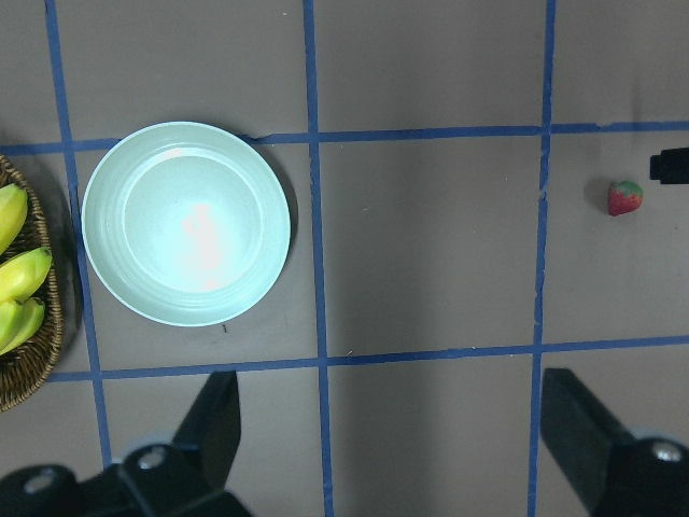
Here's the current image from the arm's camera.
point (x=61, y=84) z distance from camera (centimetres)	48
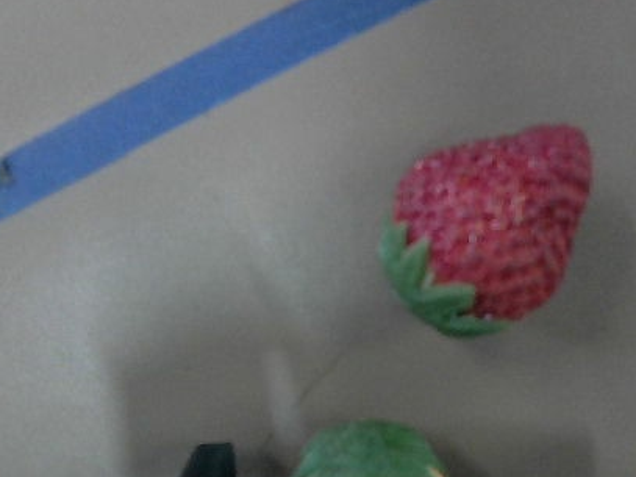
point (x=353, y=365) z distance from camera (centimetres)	14
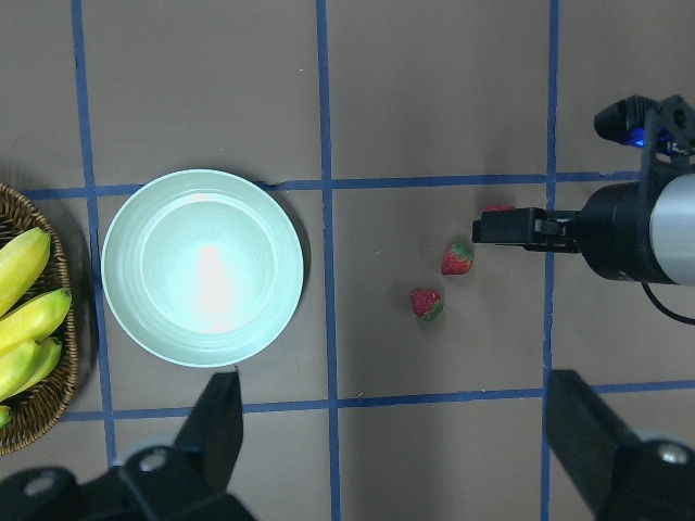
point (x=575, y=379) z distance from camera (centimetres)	14
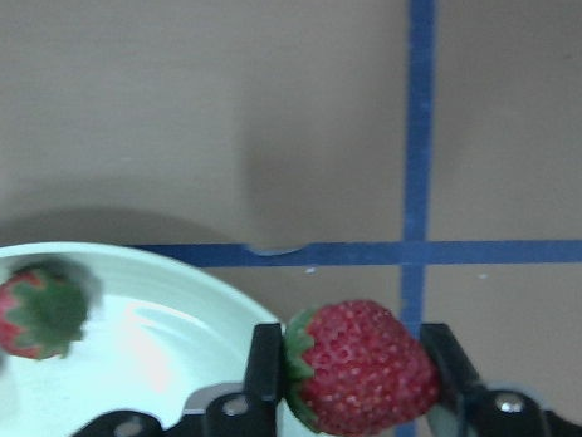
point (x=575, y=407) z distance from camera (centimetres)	26
